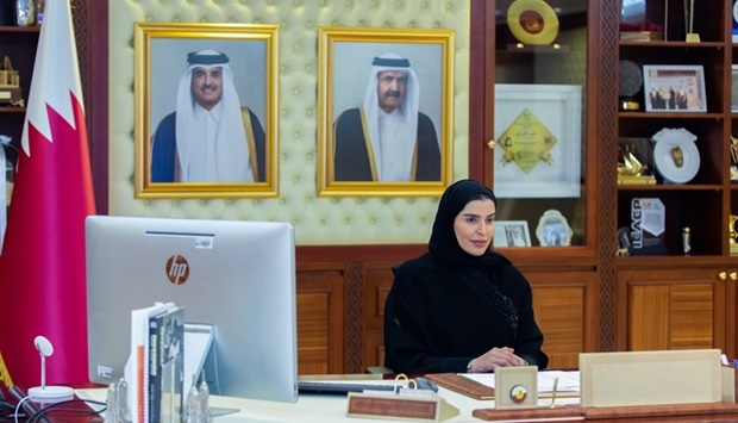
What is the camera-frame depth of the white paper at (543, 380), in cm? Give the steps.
Edge pixels: (458, 375), (579, 375)
Actual size across the view ≈ 30.6 cm
Size in the image = 579 − 458 = 121 px
Focal length ≈ 1200 px
Depth = focal length × actual size / size in the image = 1200 × 30.6 / 121 = 303.5 cm
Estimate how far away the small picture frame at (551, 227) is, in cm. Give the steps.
Edge pixels: (535, 231), (573, 231)
Actual size across the view ≈ 16.0 cm
Size in the image = 573 − 535 = 38 px
Depth = focal length × actual size / size in the image = 1200 × 16.0 / 38 = 505.3 cm
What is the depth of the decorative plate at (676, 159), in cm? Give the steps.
Edge pixels: (676, 128), (676, 184)
Actual size across the view ≈ 24.7 cm
Size in the image = 184 − 128 = 56 px
Depth = focal length × actual size / size in the image = 1200 × 24.7 / 56 = 529.3 cm
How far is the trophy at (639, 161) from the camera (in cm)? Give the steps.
Edge pixels: (637, 137), (637, 185)
Actual size across the view ≈ 20.7 cm
Size in the image = 185 − 137 = 48 px
Depth = focal length × actual size / size in the image = 1200 × 20.7 / 48 = 517.5 cm
